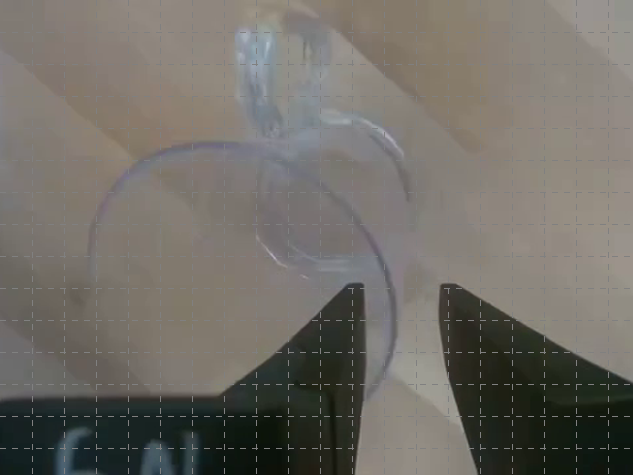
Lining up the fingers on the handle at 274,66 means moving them 4.2 centimetres to the left and 5.9 centimetres up.
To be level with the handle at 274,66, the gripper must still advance 7.5 centimetres.
